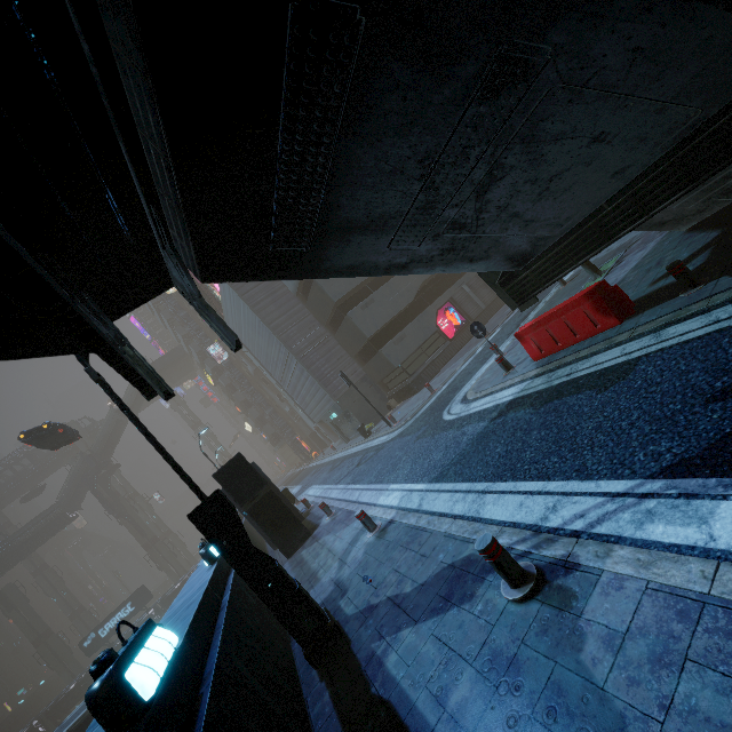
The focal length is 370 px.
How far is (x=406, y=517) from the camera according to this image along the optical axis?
25.2ft

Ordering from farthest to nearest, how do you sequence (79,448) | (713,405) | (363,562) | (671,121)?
(79,448) > (363,562) > (671,121) > (713,405)

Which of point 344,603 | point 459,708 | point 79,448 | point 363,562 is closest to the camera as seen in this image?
point 459,708

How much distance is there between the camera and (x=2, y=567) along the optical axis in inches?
1800

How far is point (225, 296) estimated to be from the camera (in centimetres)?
2767

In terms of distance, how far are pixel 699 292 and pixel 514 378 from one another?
4493 millimetres

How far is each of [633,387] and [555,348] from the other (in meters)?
3.79

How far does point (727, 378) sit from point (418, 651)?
467 cm

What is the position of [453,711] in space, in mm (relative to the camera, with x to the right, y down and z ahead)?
(780, 3085, 3264)

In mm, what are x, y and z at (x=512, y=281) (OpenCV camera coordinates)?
(3045, -1741, 7582)

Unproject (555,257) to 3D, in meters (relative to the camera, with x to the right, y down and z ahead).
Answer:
(3.43, -1.96, 6.63)

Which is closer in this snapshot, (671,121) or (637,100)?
(637,100)

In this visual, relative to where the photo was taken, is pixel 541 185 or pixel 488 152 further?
pixel 541 185

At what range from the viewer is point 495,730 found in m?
2.87

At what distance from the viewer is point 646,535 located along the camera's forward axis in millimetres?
3293

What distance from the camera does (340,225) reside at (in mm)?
4727

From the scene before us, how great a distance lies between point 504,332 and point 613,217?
39.1ft

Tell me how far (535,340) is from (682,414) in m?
5.41

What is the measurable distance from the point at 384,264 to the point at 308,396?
939 inches

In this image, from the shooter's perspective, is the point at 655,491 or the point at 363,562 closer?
the point at 655,491

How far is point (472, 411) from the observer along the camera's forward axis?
10500mm

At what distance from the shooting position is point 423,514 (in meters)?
7.17

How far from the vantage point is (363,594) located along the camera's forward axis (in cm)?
638
